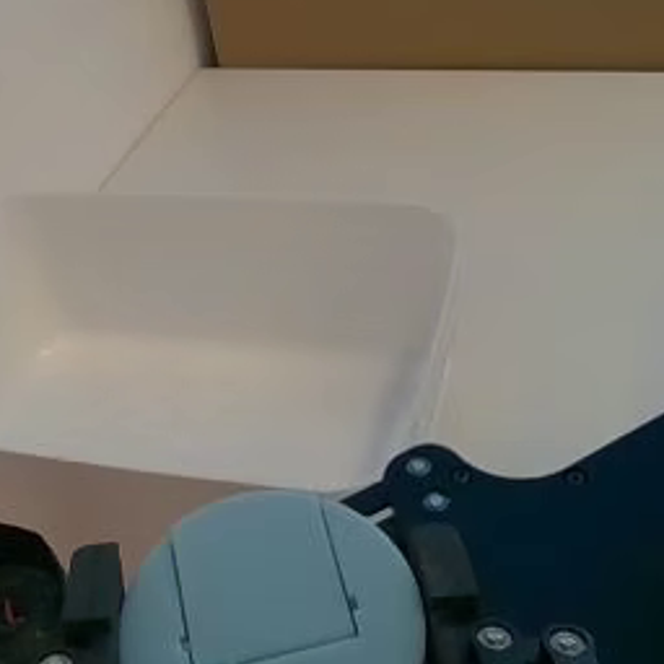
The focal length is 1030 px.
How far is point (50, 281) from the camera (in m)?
0.649
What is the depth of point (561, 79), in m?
0.836
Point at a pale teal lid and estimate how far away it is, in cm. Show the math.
Pixel: (265, 628)
Endpoints: (121, 652), (421, 629)
Span in pixels = √((421 − 121)² + (652 − 629)²) = 301 px
Actual span ≈ 4.9 cm
Distance = focal length × actual span ÷ span in pixels = 1030 × 4.9 ÷ 301 = 16.8 cm
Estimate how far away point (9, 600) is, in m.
0.324
